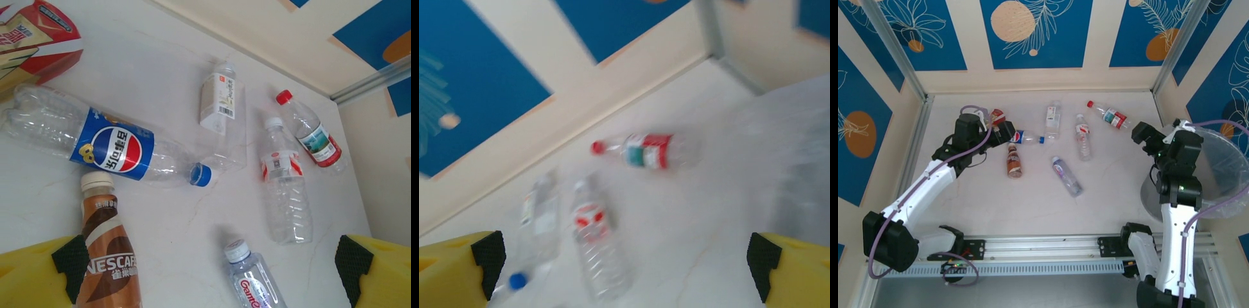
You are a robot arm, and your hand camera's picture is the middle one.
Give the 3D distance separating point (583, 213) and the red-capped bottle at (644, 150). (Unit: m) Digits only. 0.156
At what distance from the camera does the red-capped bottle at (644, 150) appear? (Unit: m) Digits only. 0.466
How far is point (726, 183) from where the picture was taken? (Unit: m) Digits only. 0.415
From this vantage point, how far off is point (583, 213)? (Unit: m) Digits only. 0.439
